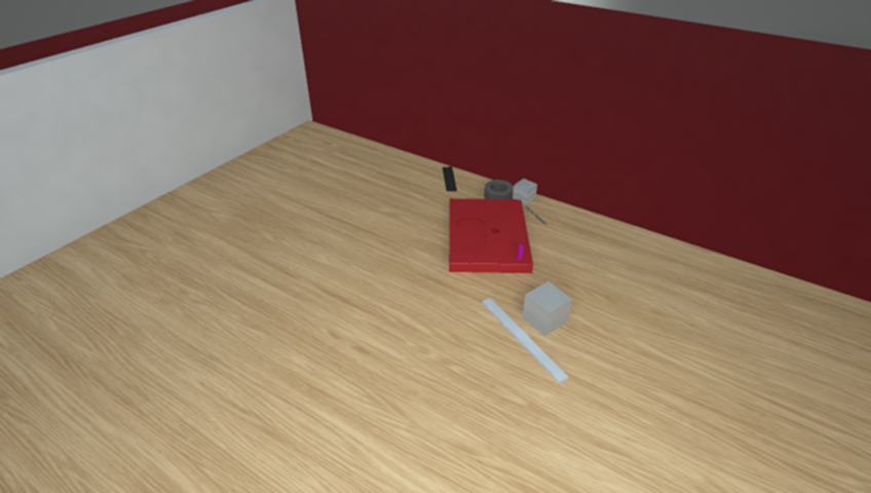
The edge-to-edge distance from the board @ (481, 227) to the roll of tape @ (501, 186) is 11 mm.
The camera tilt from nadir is 52°.
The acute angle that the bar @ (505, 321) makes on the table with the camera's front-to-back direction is 32°.
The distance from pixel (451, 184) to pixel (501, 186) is 93 mm.
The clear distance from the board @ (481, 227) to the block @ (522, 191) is 15 mm.
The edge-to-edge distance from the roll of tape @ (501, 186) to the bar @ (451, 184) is 50 mm.
